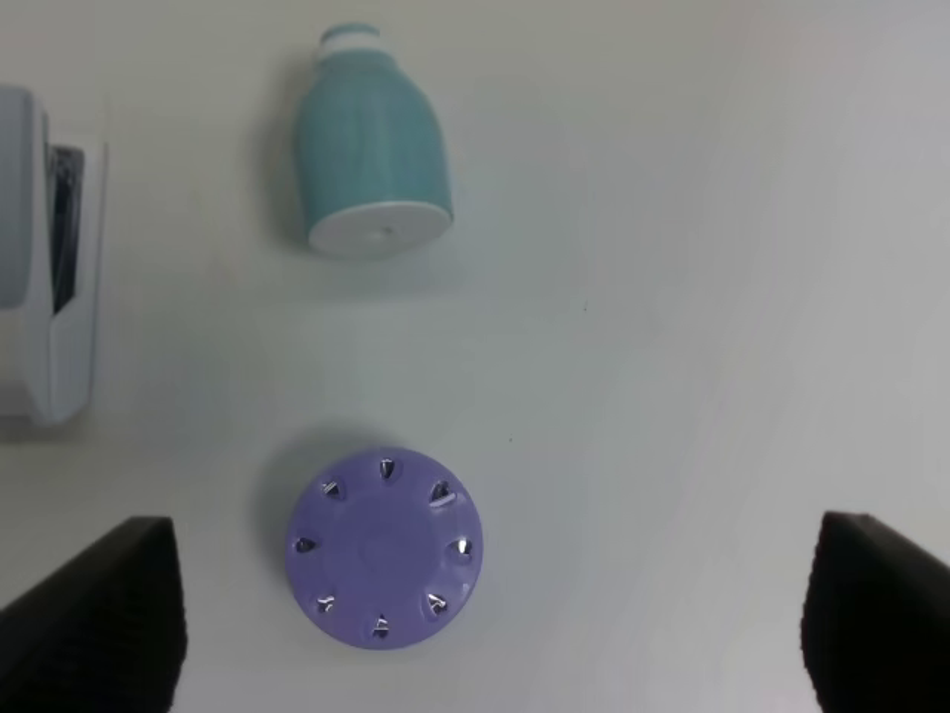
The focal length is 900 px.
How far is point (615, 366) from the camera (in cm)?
42.2
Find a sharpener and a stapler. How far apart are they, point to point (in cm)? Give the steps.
Sharpener: at (371, 149), depth: about 34.3 cm
Stapler: at (52, 284), depth: about 39.3 cm
Offset in the image plane: about 15.1 cm
Depth offset = 39.3 - 34.3 = 5.0 cm
Distance = sqrt(offset in the image plane^2 + depth offset^2) = sqrt(15.1^2 + 5.0^2) = 15.9 cm
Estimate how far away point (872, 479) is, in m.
0.417
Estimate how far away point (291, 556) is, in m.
0.345
